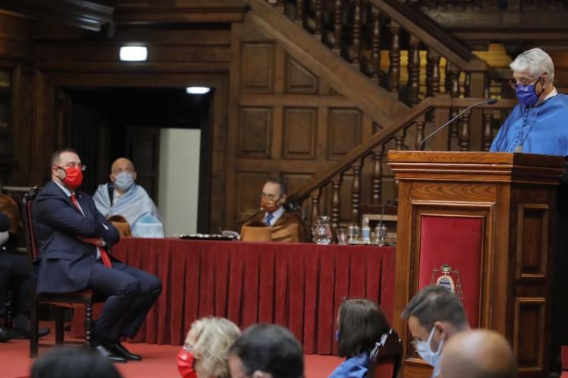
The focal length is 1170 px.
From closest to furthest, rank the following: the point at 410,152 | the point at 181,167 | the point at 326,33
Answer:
the point at 410,152, the point at 326,33, the point at 181,167

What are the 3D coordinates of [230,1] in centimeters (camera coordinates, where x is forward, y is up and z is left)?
(1068, 171, 48)

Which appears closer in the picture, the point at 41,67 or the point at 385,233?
the point at 385,233

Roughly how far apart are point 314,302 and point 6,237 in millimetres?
2626

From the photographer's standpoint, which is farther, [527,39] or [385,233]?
[527,39]

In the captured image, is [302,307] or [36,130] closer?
[302,307]

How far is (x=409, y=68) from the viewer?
34.2 feet

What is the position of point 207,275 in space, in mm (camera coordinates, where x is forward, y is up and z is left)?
(7925, -586, 517)

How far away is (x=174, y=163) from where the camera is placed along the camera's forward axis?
1541 cm

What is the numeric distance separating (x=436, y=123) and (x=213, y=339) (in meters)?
5.86

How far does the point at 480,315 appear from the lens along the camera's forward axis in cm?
495

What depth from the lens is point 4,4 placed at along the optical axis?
990cm

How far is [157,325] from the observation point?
26.5 feet

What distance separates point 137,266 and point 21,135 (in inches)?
158

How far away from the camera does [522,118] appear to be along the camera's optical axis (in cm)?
540

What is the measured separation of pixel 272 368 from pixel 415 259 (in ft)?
7.76

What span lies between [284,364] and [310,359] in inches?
184

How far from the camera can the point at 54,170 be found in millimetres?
7290

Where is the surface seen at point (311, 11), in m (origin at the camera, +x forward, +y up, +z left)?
(11.00, 1.66, -0.26)

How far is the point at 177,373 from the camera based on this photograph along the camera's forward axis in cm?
668

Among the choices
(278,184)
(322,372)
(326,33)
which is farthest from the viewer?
(326,33)

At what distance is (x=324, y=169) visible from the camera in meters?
10.3

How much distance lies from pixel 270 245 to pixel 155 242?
0.81 metres
